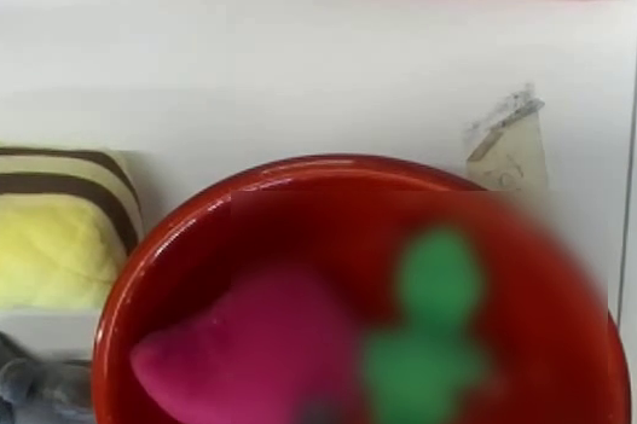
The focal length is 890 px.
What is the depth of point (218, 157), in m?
0.28
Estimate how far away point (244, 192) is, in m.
0.24
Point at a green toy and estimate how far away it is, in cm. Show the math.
Location: (426, 361)
Edges: (392, 327), (488, 371)
Size in pixels = √((488 − 392)² + (371 − 327)²) = 106 px
Real size ≈ 3.5 cm
Depth = focal length × real size ÷ size in pixels = 890 × 3.5 ÷ 106 = 29.4 cm
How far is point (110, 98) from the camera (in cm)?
28.0
